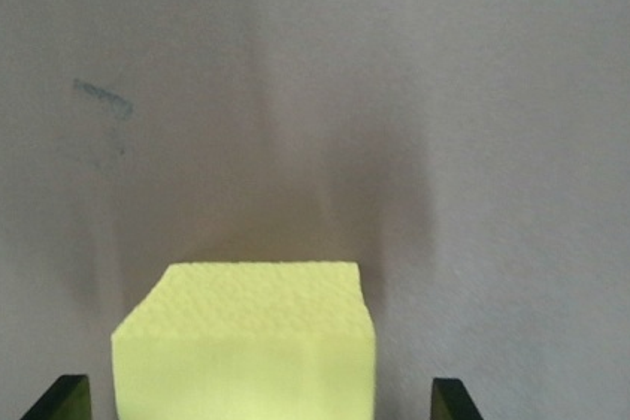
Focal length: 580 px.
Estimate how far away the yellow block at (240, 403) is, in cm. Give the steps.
Actual span ≈ 5.6 cm
Edge pixels: (117, 403), (372, 403)
Span in pixels = 372 - 117 = 255 px
Depth = focal length · actual span / span in pixels = 580 · 5.6 / 255 = 12.7 cm
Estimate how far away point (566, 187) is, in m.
0.180
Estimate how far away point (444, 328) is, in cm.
18.8
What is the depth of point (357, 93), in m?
0.177
